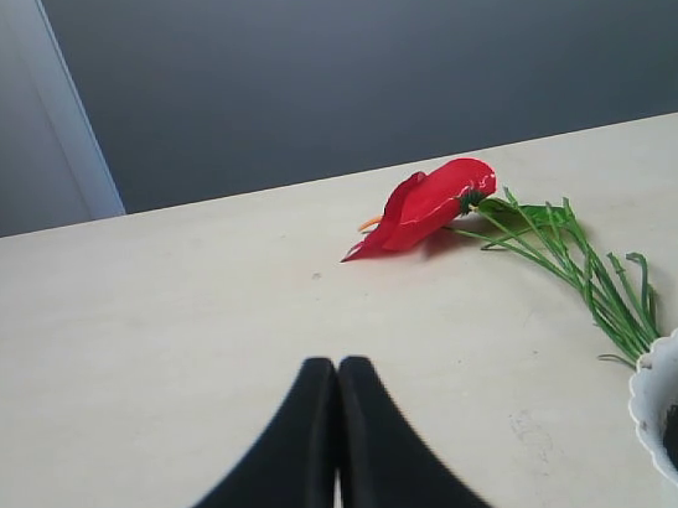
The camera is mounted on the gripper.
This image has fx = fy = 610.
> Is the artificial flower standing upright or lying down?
Lying down
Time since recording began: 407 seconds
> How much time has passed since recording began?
407 seconds have passed since recording began.
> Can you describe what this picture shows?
A red artificial flower with green stems lies on a pale tabletop, with part of a white scalloped container at the right edge and dark gripper fingers at the bottom.
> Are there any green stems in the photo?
Yes, there are thin green stems on the table.
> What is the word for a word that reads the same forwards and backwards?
A palindrome
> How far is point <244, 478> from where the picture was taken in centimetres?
Maybe 7.6 centimetres.
